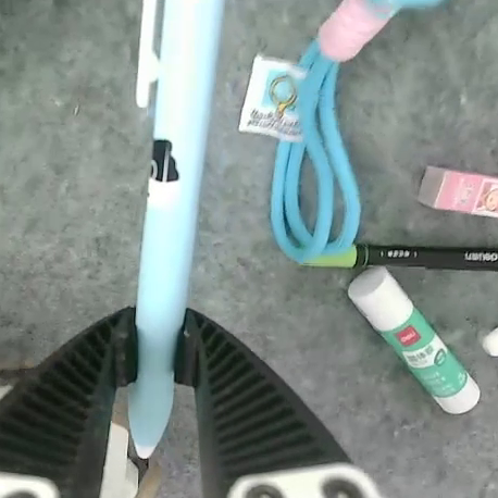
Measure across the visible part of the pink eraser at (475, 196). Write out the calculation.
Real span: about 1.7 cm
Edge pixels: (472, 214), (479, 174)
Apparent span = sqrt((479 - 472)^2 + (214 - 174)^2) = 41 px
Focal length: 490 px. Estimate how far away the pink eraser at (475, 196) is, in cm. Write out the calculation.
Depth = focal length * real span / apparent span = 490 * 1.7 / 41 = 20.3 cm
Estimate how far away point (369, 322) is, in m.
0.235
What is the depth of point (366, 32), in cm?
15.7
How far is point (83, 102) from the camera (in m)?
0.196
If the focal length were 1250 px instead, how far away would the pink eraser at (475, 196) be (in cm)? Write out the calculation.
Depth = focal length * real span / apparent span = 1250 * 1.7 / 41 = 51.8 cm
